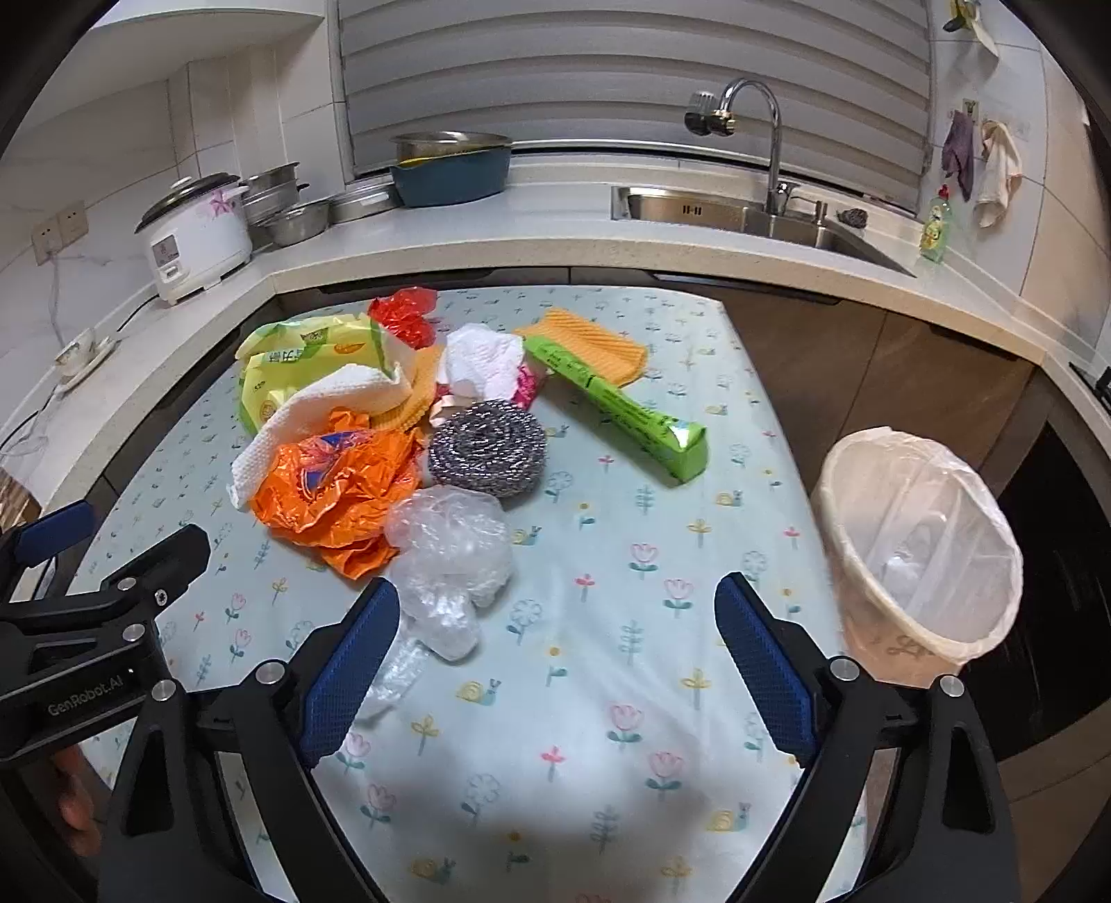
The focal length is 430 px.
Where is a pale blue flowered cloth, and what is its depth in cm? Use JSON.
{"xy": [625, 695], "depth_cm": 18.5}
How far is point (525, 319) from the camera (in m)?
0.469
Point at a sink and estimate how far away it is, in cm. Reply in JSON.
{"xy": [750, 212], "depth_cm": 81.5}
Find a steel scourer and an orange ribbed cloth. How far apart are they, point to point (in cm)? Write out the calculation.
Steel scourer: pixel (490, 445), depth ~ 25.6 cm
Orange ribbed cloth: pixel (591, 341), depth ~ 39.2 cm
Offset in the image plane ~ 12.7 cm
Depth offset = 39.2 - 25.6 = 13.6 cm
Total distance = sqrt(offset in the image plane**2 + depth offset**2) = sqrt(12.7**2 + 13.6**2) = 18.6 cm
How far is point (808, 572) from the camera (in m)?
0.224
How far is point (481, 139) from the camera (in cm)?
78.1
